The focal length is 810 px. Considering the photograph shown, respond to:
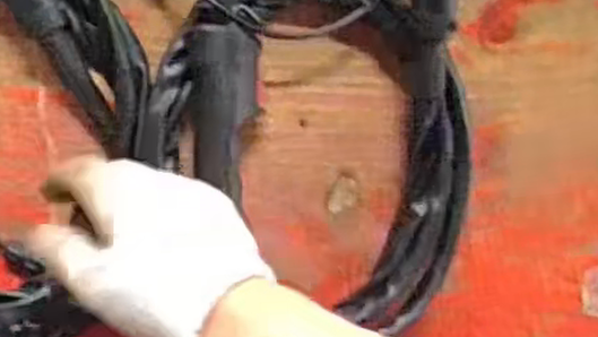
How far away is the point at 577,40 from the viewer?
63.7cm

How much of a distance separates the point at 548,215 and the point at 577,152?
55 millimetres

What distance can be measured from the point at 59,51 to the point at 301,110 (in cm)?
18.1

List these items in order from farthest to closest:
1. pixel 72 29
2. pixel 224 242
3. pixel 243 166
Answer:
pixel 243 166 > pixel 72 29 > pixel 224 242

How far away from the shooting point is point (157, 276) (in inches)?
17.82

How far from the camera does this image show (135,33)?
0.582 meters

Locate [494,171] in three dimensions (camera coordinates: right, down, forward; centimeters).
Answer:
(15.2, 0.2, 63.8)

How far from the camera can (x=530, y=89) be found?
0.637 m

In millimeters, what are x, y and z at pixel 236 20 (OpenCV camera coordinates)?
(-44, -105, 572)

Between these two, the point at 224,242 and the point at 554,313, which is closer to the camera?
the point at 224,242

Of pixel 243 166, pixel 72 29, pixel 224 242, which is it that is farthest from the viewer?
pixel 243 166

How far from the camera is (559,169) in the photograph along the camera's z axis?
645mm

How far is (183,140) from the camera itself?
58.1 cm

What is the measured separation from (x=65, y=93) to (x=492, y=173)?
328 millimetres

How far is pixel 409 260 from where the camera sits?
1.946 ft

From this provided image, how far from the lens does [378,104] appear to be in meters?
0.610

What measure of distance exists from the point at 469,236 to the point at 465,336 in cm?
7.7

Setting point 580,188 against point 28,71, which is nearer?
point 28,71

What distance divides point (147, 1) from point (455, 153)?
25.0 centimetres

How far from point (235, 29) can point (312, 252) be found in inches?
7.22

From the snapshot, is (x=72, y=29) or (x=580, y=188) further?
(x=580, y=188)

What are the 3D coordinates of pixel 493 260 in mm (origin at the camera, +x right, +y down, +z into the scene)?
(151, 71, 643)

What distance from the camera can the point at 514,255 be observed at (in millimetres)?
647
